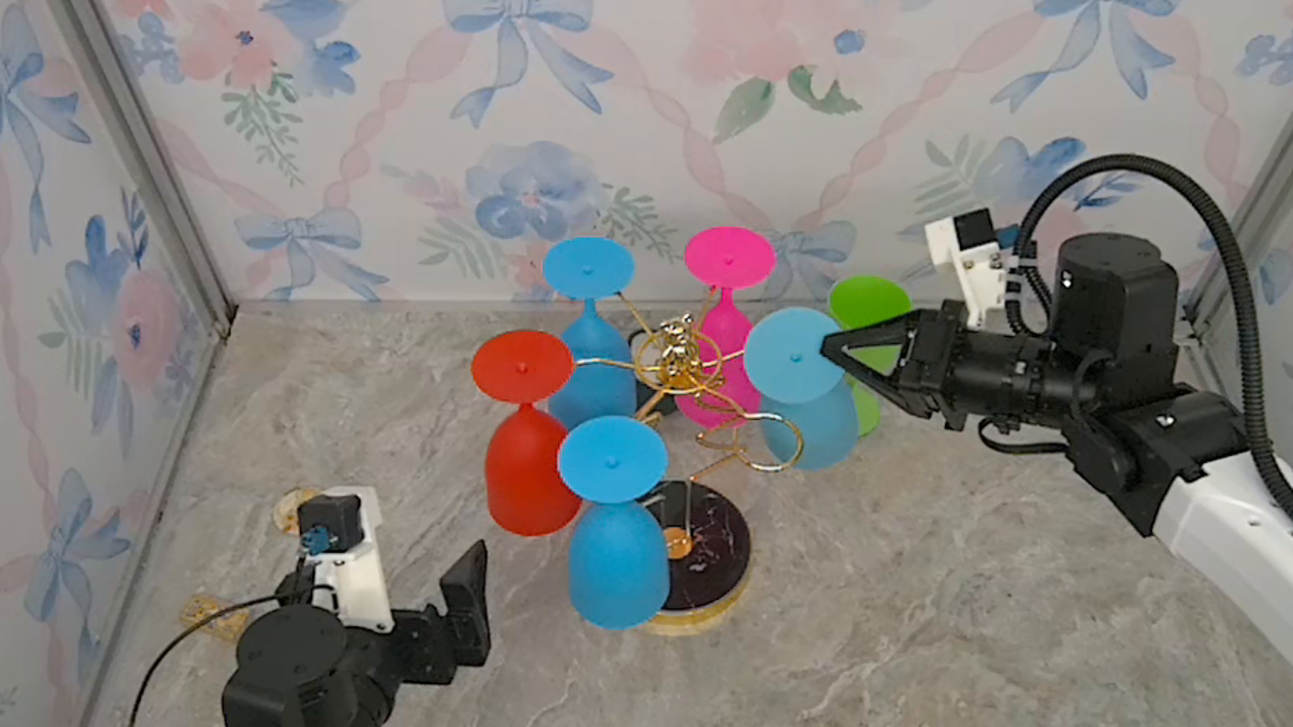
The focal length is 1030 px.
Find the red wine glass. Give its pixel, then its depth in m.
(522, 368), 0.773 m
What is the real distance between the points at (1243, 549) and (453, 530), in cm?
72.2
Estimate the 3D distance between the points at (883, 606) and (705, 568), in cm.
17.5
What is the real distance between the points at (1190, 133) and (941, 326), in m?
0.615
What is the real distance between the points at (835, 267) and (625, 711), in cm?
59.2
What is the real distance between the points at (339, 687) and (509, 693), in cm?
40.3
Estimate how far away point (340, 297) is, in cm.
126.1
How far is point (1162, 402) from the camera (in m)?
0.620
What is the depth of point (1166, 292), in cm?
59.2
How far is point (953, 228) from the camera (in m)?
0.724
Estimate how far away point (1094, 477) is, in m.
0.604
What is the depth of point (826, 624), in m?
0.982
